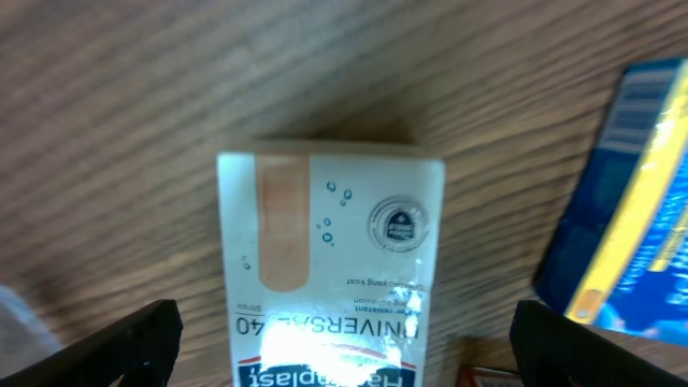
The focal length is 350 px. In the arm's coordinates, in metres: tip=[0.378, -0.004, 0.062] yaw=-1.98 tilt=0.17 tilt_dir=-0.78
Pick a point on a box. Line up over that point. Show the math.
Box: pixel (330, 208)
Going straight down, the gripper lands at: (334, 259)
Gap right in the picture ≈ -0.001 m
Gap up in the picture ≈ 0.020 m
Picture right, in the arm's axes = (cos(yaw), sin(yaw)) = (cos(-1.98), sin(-1.98)) = (-0.398, -0.917)
Picture up, in the arm's axes = (-sin(yaw), cos(yaw)) = (0.917, -0.398)
Move = gap right × picture right + gap up × picture up = -0.001 × (-0.398, -0.917) + 0.020 × (0.917, -0.398) = (0.019, -0.007) m
Goal = tip + move = (0.378, -0.004) + (0.019, -0.007) = (0.397, -0.011) m
Distance to move = √(0.019² + (-0.007)²) = 0.02025 m
Lined up already (within 0.02 m)? 0.02025 ≥ 0.02, so no
